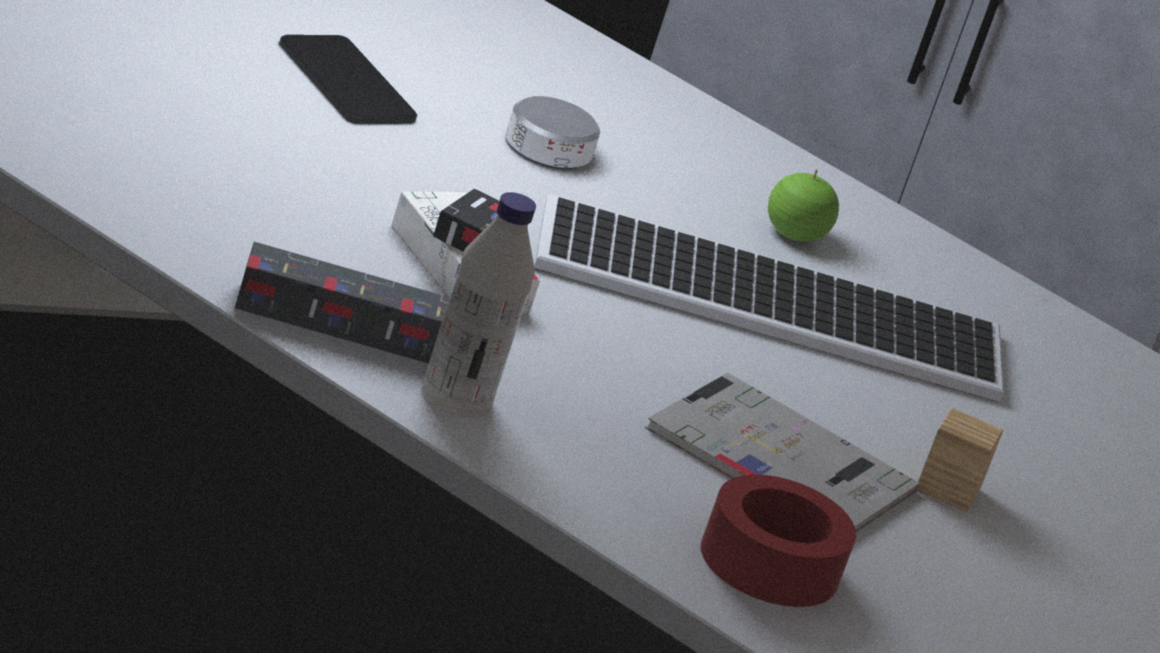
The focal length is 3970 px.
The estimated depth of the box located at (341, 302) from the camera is 3.29 metres.
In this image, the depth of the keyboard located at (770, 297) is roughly 3.56 metres.
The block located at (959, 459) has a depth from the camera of 3.34 metres.
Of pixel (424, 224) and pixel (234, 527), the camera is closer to pixel (424, 224).
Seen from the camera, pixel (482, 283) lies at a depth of 3.20 metres.
